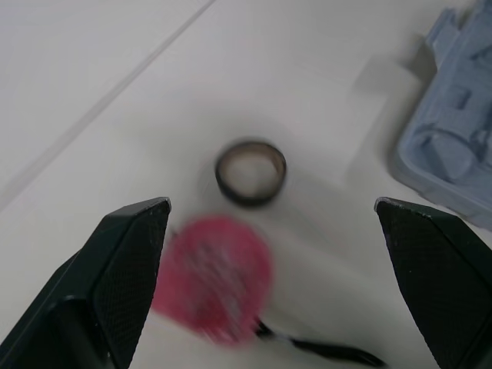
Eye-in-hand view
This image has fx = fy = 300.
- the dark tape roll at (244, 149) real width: 4 cm
